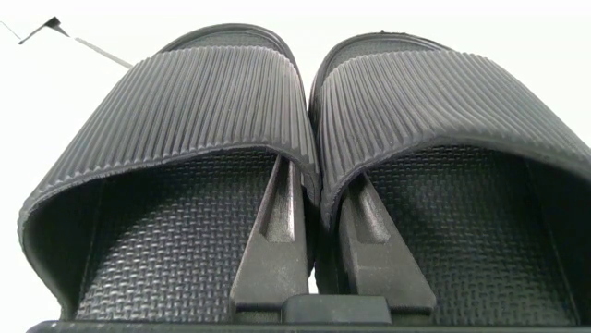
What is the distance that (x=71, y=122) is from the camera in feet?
4.641

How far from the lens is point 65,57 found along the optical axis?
158.9 cm

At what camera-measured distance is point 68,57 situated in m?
1.588

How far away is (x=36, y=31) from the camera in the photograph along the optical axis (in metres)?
1.654

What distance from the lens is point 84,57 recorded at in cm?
157.8

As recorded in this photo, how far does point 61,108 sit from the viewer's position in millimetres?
1459

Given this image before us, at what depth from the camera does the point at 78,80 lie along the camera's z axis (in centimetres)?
152.7

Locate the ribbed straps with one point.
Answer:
(212, 102)
